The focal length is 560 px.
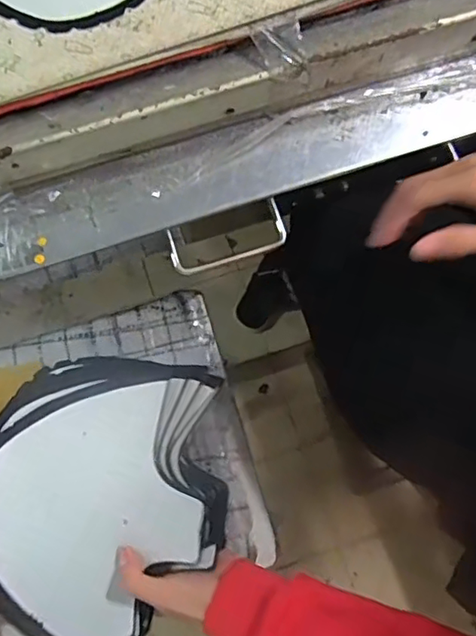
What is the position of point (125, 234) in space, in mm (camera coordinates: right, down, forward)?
(-95, -70, 462)

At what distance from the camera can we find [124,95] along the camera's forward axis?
406 millimetres

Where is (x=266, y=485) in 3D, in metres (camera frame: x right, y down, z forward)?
(0.054, 0.334, 1.178)

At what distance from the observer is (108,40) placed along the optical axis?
1.278 ft

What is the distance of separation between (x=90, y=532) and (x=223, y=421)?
202 millimetres

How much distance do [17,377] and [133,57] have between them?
0.384m

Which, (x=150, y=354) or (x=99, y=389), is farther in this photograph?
(x=150, y=354)

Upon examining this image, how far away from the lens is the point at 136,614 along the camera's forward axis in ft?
1.568

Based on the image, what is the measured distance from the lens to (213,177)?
0.468 metres

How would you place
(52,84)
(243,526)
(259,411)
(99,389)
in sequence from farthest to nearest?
(259,411) → (243,526) → (99,389) → (52,84)

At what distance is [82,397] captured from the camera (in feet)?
1.652

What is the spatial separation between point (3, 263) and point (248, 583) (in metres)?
0.327

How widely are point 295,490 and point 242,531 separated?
61.2 centimetres

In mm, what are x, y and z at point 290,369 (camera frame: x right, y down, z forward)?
(111, 109, 1241)

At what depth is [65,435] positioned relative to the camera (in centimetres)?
49.2

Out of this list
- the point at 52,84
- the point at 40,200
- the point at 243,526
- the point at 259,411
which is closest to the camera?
the point at 52,84

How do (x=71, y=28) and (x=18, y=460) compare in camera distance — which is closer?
(x=71, y=28)

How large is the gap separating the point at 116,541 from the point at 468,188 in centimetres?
38.3

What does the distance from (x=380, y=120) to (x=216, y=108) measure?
5.93 inches

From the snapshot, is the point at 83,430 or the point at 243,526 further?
the point at 243,526

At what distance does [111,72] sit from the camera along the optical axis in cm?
39.0

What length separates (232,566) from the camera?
1.583 feet

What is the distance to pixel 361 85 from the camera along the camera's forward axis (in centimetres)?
48.3
